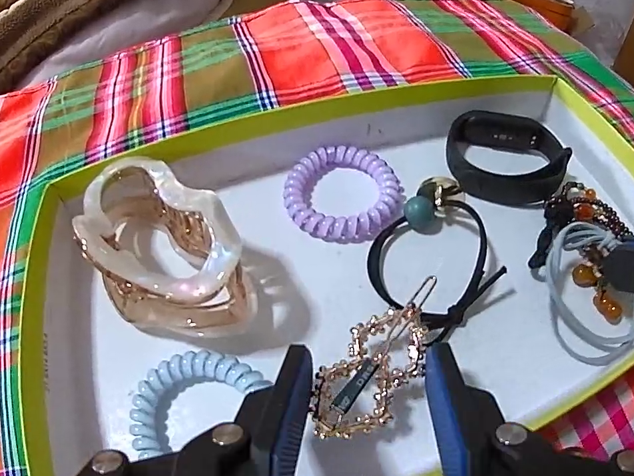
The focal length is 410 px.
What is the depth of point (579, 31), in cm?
98.9
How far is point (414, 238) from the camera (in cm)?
17.1
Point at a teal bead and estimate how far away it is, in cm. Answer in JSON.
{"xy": [418, 211], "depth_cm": 16.7}
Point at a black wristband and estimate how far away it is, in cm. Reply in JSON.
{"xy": [492, 130], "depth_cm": 20.2}
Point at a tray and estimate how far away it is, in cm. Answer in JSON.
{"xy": [85, 359], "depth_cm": 12.9}
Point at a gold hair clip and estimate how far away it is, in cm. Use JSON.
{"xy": [329, 407], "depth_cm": 12.0}
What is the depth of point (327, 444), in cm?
12.2
